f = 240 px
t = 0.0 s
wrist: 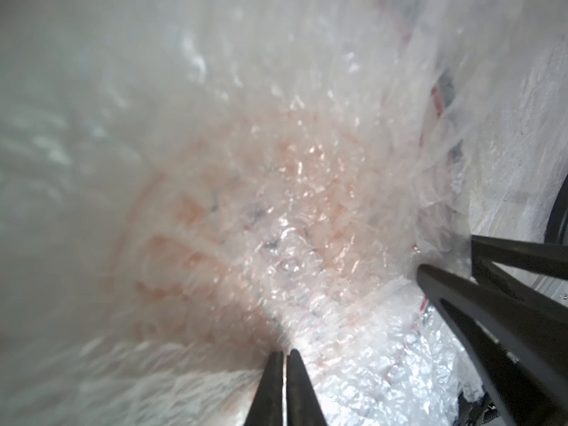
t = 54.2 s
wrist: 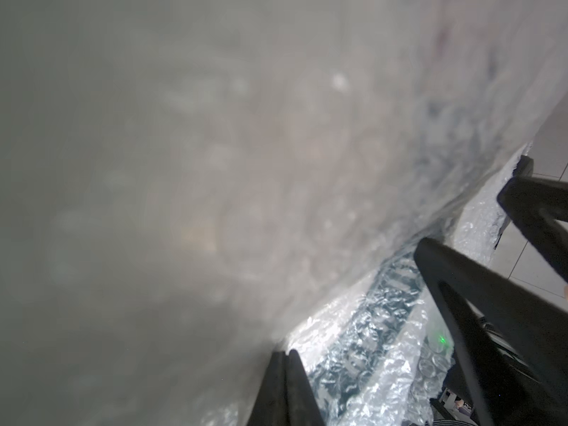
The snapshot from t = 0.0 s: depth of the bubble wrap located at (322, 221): 0.084 metres
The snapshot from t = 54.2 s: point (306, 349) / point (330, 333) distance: 0.016 metres
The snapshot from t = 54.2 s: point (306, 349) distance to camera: 0.110 metres
